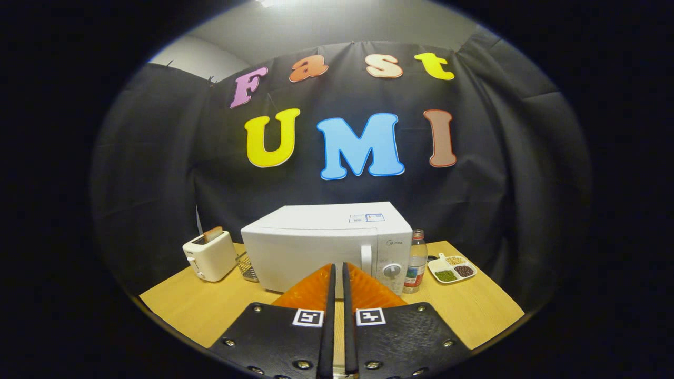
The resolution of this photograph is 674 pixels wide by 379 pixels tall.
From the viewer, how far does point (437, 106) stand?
1.874ft

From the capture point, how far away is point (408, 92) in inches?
23.11

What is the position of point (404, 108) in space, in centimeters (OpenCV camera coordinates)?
(26.5, -42.9, 60.8)

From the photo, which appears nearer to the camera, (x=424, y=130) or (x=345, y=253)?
(x=345, y=253)

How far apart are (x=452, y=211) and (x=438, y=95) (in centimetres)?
60.7

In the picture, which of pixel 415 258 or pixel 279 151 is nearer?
pixel 415 258

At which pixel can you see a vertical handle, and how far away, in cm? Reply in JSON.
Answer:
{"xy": [366, 259], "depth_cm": 30.4}

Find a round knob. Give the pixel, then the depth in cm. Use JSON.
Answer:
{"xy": [391, 270], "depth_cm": 32.3}

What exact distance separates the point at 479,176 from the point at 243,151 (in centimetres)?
110.9

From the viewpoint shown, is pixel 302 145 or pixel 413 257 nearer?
pixel 413 257

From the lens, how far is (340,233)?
1.053ft

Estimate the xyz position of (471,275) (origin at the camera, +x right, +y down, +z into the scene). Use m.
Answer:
(0.389, 0.272, 0.352)

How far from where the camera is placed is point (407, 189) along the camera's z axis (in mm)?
662

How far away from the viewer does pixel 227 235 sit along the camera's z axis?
53.0 cm

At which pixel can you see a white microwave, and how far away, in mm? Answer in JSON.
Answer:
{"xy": [316, 247], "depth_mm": 328}

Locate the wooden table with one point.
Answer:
(200,305)

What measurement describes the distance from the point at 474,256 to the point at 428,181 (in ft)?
1.675

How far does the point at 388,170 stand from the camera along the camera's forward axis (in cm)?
66.3

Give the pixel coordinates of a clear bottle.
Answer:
(416, 261)

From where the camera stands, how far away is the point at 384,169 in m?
0.665

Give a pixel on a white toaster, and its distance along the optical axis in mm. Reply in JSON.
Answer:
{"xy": [209, 256], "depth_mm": 404}

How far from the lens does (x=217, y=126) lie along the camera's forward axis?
74.6 cm

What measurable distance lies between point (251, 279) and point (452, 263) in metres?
0.664
